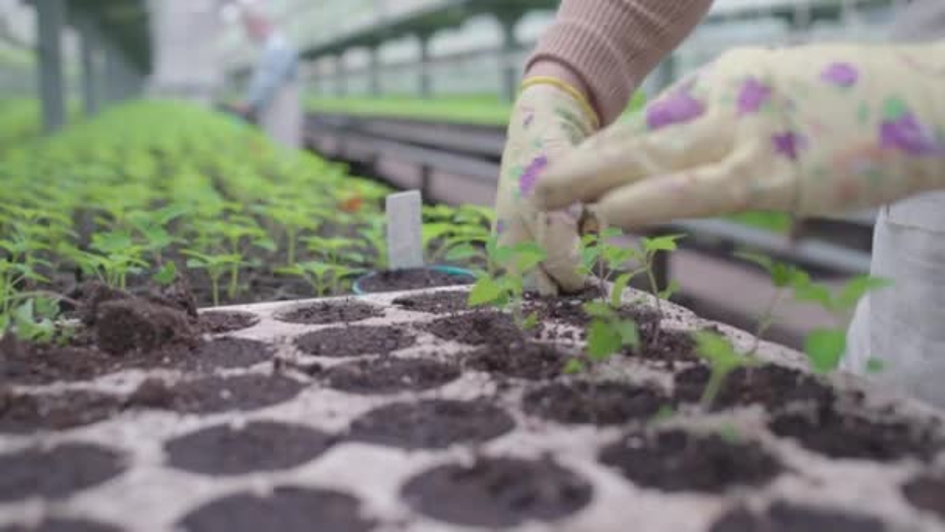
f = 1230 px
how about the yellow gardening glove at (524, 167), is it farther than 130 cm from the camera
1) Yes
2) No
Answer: 2
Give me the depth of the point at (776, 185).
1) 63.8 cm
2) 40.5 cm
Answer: 1
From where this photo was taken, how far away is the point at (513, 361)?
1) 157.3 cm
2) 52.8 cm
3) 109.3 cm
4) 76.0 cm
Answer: 4
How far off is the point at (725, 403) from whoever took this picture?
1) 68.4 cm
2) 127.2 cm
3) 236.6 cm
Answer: 1
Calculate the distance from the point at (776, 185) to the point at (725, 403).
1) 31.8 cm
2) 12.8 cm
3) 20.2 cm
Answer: 2
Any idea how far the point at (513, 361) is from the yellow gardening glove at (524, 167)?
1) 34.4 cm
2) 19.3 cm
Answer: 2
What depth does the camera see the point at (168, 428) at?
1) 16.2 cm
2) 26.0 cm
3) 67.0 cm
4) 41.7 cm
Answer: 3
